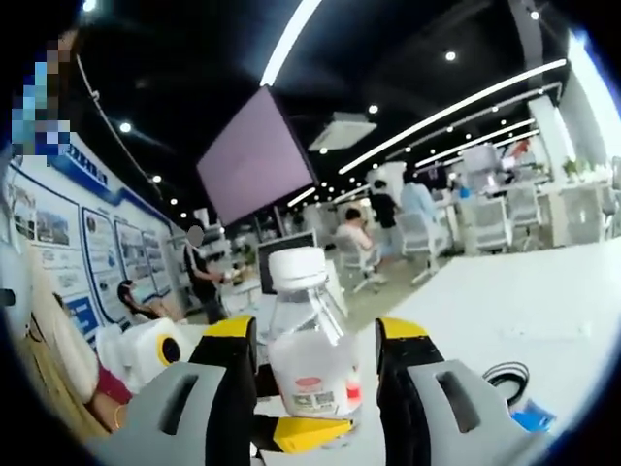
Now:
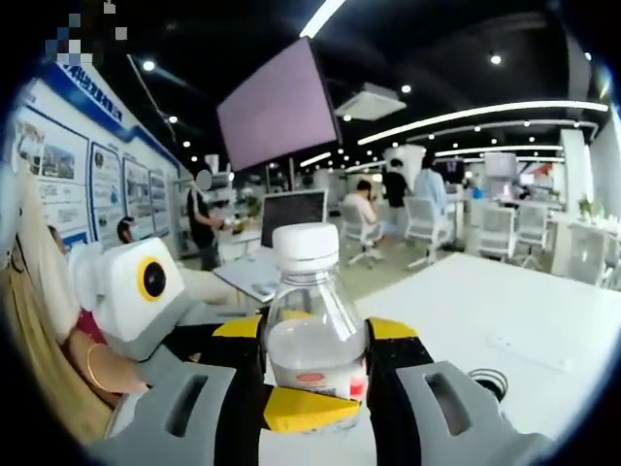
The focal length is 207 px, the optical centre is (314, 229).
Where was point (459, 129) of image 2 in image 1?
[433, 134]
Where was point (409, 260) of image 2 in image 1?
[412, 276]
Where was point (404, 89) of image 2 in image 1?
[371, 110]
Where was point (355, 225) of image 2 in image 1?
[352, 254]
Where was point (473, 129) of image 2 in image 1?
[445, 131]
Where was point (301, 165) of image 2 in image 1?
[288, 205]
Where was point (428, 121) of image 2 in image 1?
[401, 135]
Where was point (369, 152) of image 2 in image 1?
[351, 180]
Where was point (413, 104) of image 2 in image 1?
[383, 122]
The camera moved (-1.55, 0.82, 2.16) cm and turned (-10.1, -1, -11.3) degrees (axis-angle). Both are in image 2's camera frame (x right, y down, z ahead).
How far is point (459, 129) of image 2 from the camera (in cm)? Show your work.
In image 1: (433, 134)
Lens distortion: too large to triangulate
Depth ≈ 366.8 cm
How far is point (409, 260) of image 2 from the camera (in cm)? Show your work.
In image 1: (412, 276)
Lens distortion: too large to triangulate
Depth ≈ 280.2 cm
